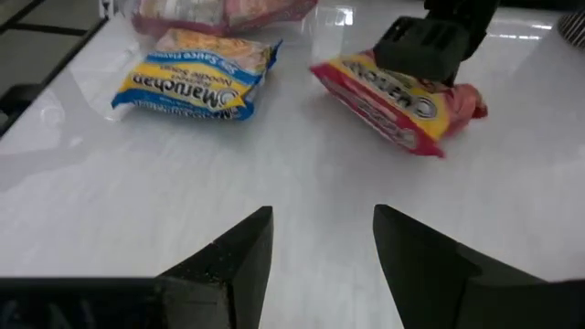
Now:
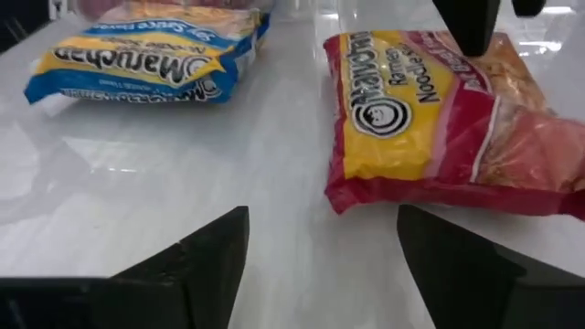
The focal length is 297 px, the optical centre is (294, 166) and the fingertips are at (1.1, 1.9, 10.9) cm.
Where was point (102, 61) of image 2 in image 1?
[164, 87]
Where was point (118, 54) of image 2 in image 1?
[175, 84]
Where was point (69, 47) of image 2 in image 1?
[142, 74]
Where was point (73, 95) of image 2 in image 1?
[140, 105]
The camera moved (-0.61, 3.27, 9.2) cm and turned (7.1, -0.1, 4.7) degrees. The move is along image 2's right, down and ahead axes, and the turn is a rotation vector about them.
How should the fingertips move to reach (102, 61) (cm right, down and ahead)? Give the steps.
Same point in image 1: (164, 87)
Lens distortion: small
Corrected for the turn = (164, 87) rotated by (-7.1, 0.1, -4.7) degrees = (163, 136)
Shift in y = 136 - 61 = 75 px
Pixels from centre = 136 - 166 = -30 px
Depth = (focal length * move down - pixels from centre * move ahead) / shift = (297 * 3.27 - (-30) * 9.2) / 75 = (971.19 - (-276)) / 75 = 1247.19 / 75 = 16.6 cm
Right of the camera = (x - centre x) * depth / focal length = (102 - 294) * 16.6 / 297 = -10.7 cm
Down from the camera = (y - centre y) * depth / focal length = (61 - 166) * 16.6 / 297 = -5.9 cm
From the fingertips = (right, down, depth) - fingertips = (-10.7, -5.9, 16.6) - (1.1, 1.9, 10.9) = (-11.8, -7.8, 5.7) cm
Between the fingers? no
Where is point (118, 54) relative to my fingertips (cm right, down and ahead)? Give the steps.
Same point in image 1: (175, 84)
Lens distortion: small
Corrected for the turn = (175, 84) rotated by (-7.1, 0.1, -4.7) degrees = (174, 132)
Shift in y = 132 - 54 = 78 px
Pixels from centre = 132 - 166 = -34 px
Depth = (focal length * move down - pixels from centre * move ahead) / shift = (297 * 3.27 - (-34) * 9.2) / 78 = (971.19 - (-312.8)) / 78 = 1283.99 / 78 = 16.5 cm
Right of the camera = (x - centre x) * depth / focal length = (118 - 294) * 16.5 / 297 = -9.8 cm
Down from the camera = (y - centre y) * depth / focal length = (54 - 166) * 16.5 / 297 = -6.2 cm
From the fingertips = (right, down, depth) - fingertips = (-9.8, -6.2, 16.5) - (1.1, 1.9, 10.9) = (-10.9, -8.1, 5.6) cm
Between the fingers? no
